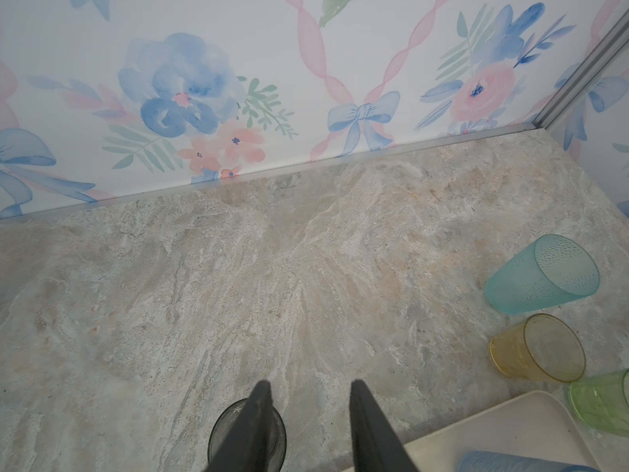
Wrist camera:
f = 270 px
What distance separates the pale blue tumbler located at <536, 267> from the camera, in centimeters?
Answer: About 32.9 cm.
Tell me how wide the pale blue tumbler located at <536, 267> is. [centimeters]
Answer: About 7.9 cm.
